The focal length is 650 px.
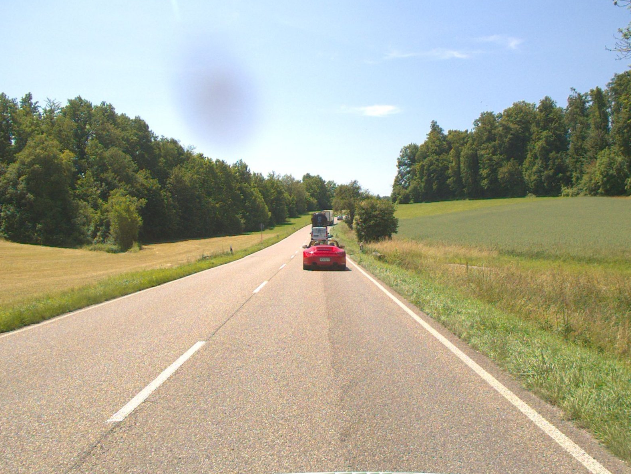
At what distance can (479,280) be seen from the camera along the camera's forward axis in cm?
2274

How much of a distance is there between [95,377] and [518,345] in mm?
5184

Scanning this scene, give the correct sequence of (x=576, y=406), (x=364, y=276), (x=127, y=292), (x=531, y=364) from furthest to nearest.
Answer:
(x=364, y=276) > (x=127, y=292) > (x=531, y=364) > (x=576, y=406)

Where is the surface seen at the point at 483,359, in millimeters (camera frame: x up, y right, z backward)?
(-1494, 2167, -8272)

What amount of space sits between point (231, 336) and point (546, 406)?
5.39 m

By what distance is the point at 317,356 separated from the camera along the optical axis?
8.39 meters

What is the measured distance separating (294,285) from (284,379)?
1302cm

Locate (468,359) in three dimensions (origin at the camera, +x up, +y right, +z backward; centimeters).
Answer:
(-149, 194, -818)

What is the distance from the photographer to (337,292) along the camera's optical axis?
1753cm

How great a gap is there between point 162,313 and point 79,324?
1739mm

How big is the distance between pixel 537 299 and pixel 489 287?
12.7 feet

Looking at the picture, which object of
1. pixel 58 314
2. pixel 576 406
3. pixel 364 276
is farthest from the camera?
pixel 364 276

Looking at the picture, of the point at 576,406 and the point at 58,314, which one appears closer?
the point at 576,406

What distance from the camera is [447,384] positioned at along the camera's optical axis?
22.3ft

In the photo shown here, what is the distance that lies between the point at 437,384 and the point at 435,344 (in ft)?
8.75

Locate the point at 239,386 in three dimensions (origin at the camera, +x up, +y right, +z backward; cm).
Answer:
(-148, -79, -679)

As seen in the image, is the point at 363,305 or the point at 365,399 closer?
the point at 365,399

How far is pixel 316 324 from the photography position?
11400mm

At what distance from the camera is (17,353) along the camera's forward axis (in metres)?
9.33

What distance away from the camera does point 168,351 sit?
8.91m

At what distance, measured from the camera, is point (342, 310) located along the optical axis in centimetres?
1344

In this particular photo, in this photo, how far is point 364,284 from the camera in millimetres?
20620

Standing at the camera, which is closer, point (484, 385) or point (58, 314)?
point (484, 385)
